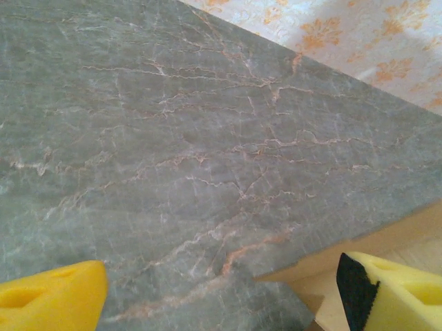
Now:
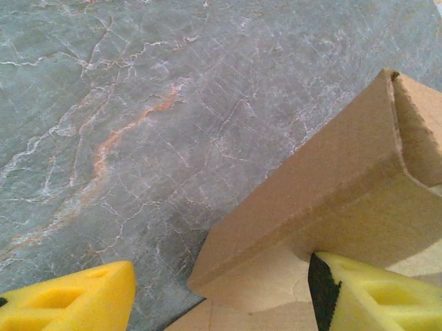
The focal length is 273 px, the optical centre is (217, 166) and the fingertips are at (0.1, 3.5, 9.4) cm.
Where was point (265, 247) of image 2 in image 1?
out of view
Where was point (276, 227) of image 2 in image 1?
out of view
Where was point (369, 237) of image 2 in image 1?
out of view
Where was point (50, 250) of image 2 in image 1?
[179, 315]
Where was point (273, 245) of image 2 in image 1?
out of view
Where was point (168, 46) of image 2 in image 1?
[294, 197]
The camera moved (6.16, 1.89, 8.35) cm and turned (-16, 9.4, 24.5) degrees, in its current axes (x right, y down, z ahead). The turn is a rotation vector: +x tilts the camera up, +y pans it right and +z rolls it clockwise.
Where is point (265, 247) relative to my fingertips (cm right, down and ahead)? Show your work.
Same point in image 1: out of view, so can't triangulate
Depth by eye ≈ 9.8 cm
Right of the camera = (x - centre x) × depth / focal length = (265 - 217) × 9.8 / 273 = 1.7 cm
Down from the camera = (y - centre y) × depth / focal length = (247 - 166) × 9.8 / 273 = 2.9 cm
From the fingertips = (right, down, depth) - fingertips = (1.7, 2.9, 9.8) - (0.1, 3.5, 9.4) = (1.6, -0.6, 0.4) cm
Would the fingertips close on that exact spot? maybe
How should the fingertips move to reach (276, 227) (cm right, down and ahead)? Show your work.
Same point in image 1: out of view, so can't triangulate
Depth by eye ≈ 9.4 cm
Right of the camera = (x - centre x) × depth / focal length = (276 - 217) × 9.4 / 273 = 2.0 cm
Down from the camera = (y - centre y) × depth / focal length = (227 - 166) × 9.4 / 273 = 2.1 cm
From the fingertips = (right, down, depth) - fingertips = (2.0, 2.1, 9.4) - (0.1, 3.5, 9.4) = (1.9, -1.4, 0.0) cm
Would the fingertips close on that exact spot? maybe
